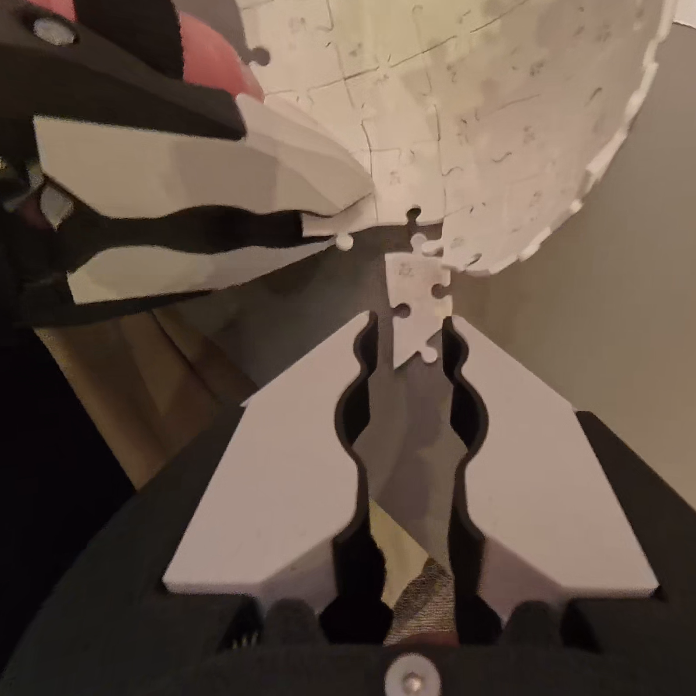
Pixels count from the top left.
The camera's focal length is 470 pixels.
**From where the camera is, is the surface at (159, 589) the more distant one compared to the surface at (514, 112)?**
No.

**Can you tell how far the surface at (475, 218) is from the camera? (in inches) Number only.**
5.5

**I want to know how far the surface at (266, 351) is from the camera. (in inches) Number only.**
7.7

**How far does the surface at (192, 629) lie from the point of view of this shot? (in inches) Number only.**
2.4

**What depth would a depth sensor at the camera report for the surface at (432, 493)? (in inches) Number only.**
6.7

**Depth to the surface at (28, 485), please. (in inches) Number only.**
7.5

